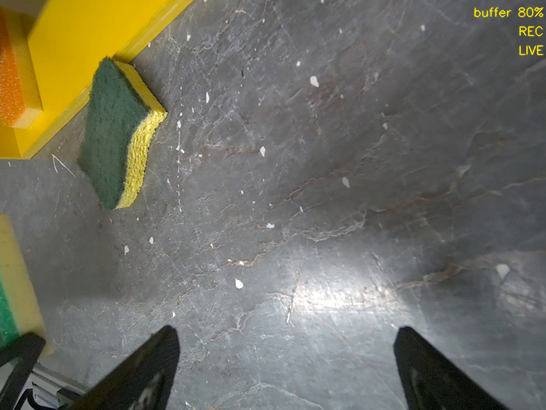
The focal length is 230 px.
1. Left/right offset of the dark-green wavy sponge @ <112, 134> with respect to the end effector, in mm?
Close to 147 millimetres to the left.
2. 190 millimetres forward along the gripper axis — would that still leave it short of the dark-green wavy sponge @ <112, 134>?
no
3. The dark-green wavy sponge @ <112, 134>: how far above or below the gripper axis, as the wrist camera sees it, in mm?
That's 49 millimetres up, gripper frame.
